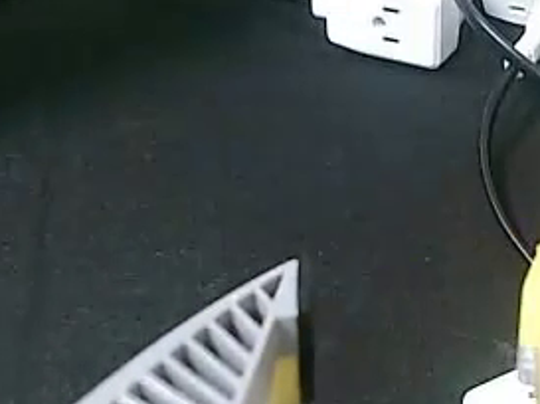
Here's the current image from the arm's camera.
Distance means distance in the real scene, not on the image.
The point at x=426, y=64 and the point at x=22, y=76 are 18 cm apart.
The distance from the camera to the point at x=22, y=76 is 40 cm.
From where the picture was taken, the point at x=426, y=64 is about 33 cm away.
